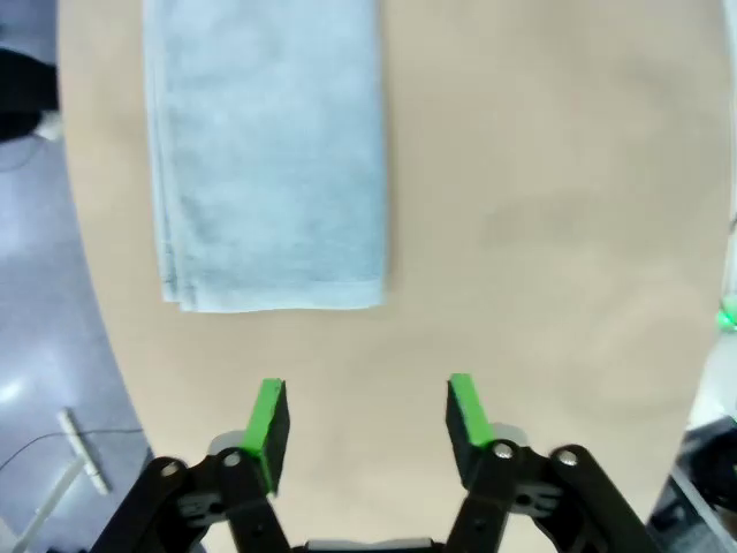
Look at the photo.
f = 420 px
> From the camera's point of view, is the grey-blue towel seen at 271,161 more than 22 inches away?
no
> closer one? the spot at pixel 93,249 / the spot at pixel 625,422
the spot at pixel 93,249
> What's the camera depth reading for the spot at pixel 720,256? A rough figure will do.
about 12 inches
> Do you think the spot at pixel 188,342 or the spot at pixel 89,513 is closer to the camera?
the spot at pixel 188,342
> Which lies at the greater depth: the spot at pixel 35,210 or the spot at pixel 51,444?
the spot at pixel 51,444
